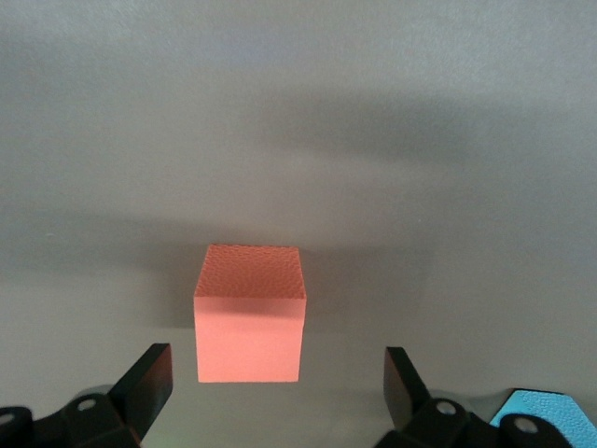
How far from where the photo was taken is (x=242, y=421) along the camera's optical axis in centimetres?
31.6

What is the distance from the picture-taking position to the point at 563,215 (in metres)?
0.254

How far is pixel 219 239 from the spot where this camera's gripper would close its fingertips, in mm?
103

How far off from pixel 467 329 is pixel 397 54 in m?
0.218

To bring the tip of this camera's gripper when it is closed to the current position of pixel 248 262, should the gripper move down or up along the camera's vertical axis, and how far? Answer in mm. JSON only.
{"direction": "up", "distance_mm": 41}

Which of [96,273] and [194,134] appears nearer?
[194,134]

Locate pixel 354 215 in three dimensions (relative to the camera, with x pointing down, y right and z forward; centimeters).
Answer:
(-0.9, 3.5, 24.0)

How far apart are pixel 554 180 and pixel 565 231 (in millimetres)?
44

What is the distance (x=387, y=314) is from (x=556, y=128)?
0.553 feet

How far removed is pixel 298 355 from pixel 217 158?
126mm

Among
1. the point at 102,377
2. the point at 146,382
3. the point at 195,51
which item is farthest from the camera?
the point at 102,377

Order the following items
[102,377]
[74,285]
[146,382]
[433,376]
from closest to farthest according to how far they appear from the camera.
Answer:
[146,382]
[74,285]
[102,377]
[433,376]

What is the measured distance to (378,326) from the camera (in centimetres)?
28.2

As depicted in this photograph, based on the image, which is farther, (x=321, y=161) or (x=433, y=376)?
(x=433, y=376)

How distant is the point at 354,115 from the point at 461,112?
2.57 inches

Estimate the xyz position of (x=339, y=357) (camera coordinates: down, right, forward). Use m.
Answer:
(0.106, 0.031, 0.293)

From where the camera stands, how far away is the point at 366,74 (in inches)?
7.99

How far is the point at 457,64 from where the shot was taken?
205mm

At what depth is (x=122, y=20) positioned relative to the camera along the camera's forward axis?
18.2cm

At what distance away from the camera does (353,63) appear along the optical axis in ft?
0.657

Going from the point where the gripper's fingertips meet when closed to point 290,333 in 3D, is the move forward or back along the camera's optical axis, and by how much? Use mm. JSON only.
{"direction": "forward", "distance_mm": 40}

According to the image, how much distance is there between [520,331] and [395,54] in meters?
0.245

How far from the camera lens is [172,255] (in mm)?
241

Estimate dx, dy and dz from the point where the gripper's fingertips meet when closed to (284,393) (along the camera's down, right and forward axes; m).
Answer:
(0.078, -0.004, 0.141)

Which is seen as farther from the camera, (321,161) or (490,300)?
(490,300)

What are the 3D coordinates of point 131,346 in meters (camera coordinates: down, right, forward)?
(0.089, -0.128, 0.270)

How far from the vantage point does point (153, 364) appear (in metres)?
0.131
